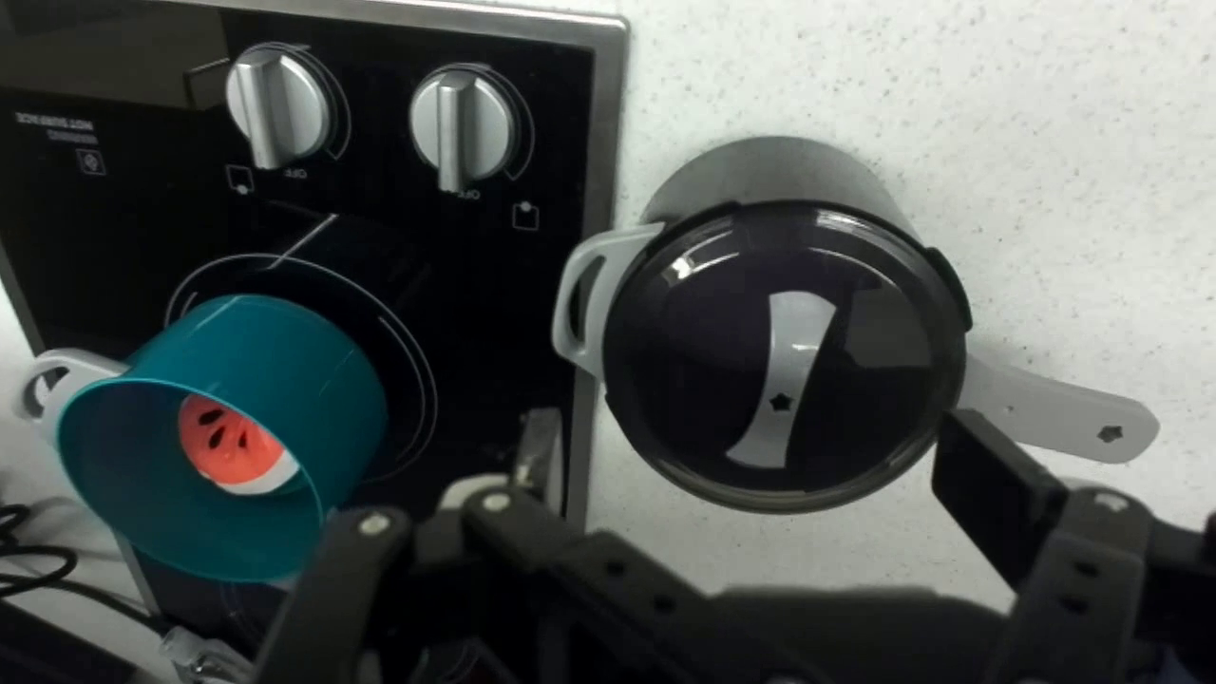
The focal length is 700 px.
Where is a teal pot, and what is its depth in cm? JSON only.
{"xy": [275, 362], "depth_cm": 29.0}
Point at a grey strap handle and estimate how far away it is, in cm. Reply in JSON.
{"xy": [797, 356], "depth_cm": 20.3}
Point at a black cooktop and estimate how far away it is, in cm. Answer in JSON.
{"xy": [96, 247], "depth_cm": 32.8}
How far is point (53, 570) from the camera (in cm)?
47.5
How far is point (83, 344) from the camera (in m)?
0.362
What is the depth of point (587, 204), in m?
0.285
